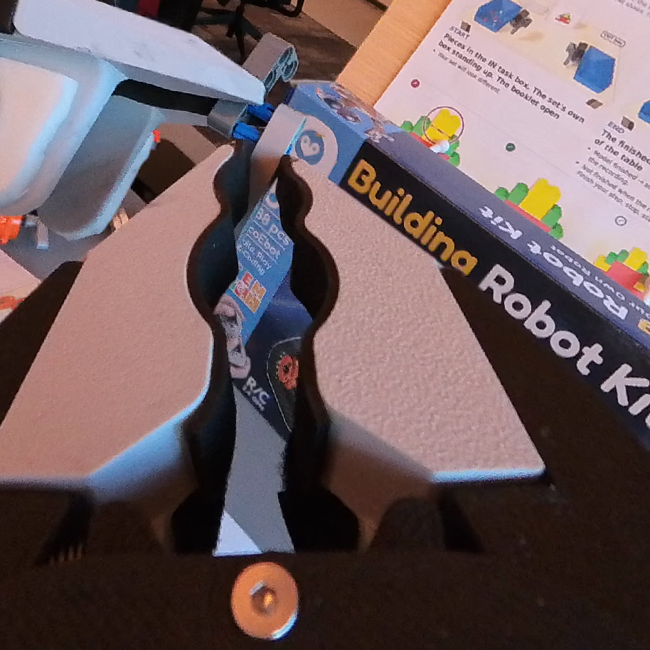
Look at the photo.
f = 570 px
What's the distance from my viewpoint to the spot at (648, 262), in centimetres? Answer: 39.8 centimetres
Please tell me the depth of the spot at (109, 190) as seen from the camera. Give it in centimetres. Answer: 16.4 centimetres
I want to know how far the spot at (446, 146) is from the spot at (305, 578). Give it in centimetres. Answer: 41.0 centimetres
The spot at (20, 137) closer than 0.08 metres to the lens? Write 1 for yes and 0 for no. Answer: 0
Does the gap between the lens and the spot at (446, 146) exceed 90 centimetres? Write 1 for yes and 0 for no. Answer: 0
